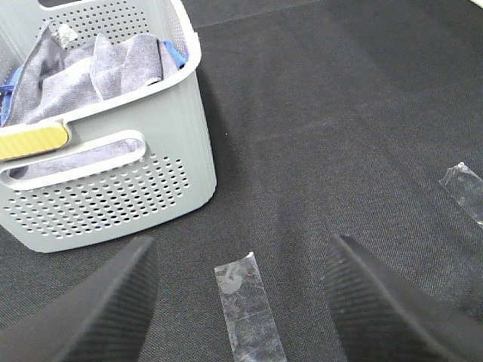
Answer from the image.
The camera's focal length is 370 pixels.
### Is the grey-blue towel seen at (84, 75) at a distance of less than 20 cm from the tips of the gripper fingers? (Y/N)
N

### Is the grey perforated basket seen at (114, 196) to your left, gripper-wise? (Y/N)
Y

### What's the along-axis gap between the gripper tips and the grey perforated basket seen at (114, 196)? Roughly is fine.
Around 24 cm to go.

